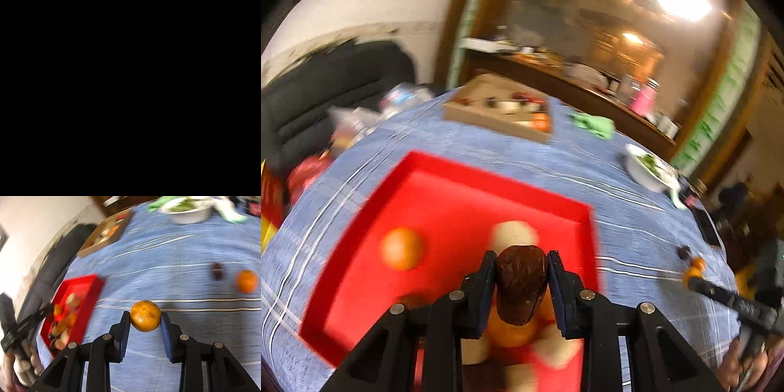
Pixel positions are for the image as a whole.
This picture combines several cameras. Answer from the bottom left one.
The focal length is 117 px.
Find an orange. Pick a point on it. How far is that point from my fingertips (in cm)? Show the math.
Where the fingertips would meet: at (145, 316), depth ≈ 12.9 cm
Orange: at (145, 316), depth ≈ 10.7 cm
Forward = object depth − fingertip depth = 10.7 − 12.9 = -2.2 cm
Right of the fingertips ≈ 0.0 cm
Down from the fingertips ≈ -0.6 cm
Distance = √(forward² + right² + down²) = √((-2.2)² + 0.0² + (-0.6)²) = 2.3 cm
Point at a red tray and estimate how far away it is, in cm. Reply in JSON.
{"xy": [88, 289], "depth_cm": 24.0}
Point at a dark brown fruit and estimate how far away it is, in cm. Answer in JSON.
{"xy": [217, 271], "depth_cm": 14.3}
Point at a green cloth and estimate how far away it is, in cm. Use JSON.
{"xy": [164, 199], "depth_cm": 41.1}
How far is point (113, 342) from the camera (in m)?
0.073
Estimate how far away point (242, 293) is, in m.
0.122
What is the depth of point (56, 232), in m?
1.038
